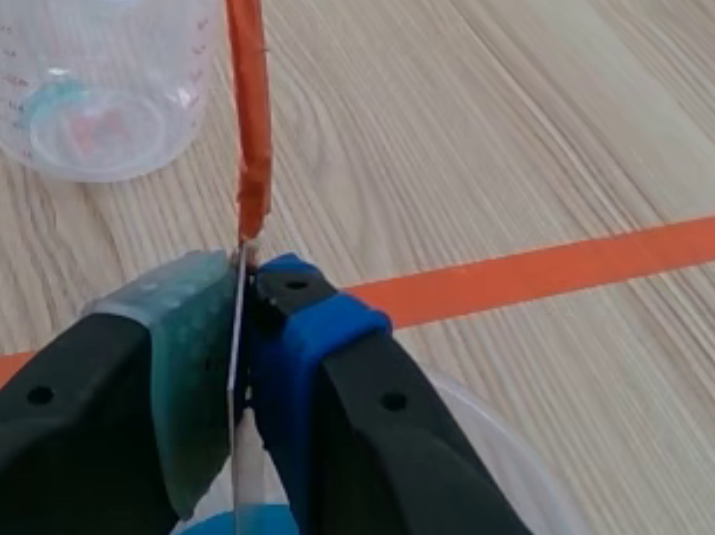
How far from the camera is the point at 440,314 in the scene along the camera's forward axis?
297mm

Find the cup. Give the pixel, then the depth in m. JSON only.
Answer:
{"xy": [82, 3], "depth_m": 0.238}

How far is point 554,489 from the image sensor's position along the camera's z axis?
260 millimetres

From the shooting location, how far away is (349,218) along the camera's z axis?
12.57 inches

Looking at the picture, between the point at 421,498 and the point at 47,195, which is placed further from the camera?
the point at 47,195

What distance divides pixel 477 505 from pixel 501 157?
0.953ft

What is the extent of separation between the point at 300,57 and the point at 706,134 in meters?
0.17

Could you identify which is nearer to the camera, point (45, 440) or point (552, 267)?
point (45, 440)

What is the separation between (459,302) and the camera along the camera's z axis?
30.1 centimetres

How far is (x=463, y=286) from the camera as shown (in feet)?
1.01

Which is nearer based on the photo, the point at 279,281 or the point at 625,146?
the point at 279,281

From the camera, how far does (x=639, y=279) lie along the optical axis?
32.1 centimetres

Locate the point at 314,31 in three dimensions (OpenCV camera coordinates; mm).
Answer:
(-19, -101, 391)

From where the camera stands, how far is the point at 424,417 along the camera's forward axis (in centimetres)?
8.8

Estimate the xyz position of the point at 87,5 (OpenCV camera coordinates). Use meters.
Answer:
(-0.071, -0.069, 0.238)

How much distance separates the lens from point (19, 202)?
301 millimetres

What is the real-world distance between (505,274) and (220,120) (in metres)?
0.12
